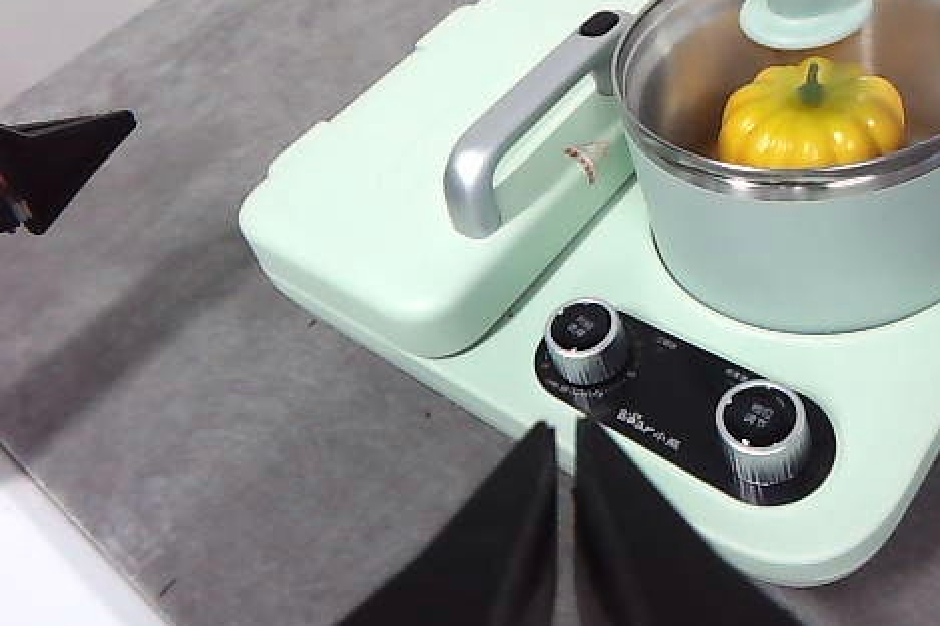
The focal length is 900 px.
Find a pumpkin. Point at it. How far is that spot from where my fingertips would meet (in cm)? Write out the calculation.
Where the fingertips would meet: pixel (568, 451), depth ≈ 12.3 cm
Pumpkin: pixel (812, 113), depth ≈ 38.9 cm
Ahead = object depth - fingertip depth = 38.9 - 12.3 = 26.6 cm
Right of the fingertips ≈ 10.7 cm
Down from the fingertips ≈ -8.2 cm
Straight-line distance = sqrt(ahead^2 + right^2 + down^2) = sqrt(26.6^2 + 10.7^2 + (-8.2)^2) = 29.8 cm
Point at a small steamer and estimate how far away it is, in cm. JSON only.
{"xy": [828, 227], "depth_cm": 32.9}
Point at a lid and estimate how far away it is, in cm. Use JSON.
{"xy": [816, 7], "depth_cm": 33.1}
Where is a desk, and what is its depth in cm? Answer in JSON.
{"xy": [207, 418], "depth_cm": 50.1}
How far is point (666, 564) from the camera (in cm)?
8.3
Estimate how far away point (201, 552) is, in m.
0.442
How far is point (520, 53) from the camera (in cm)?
51.0
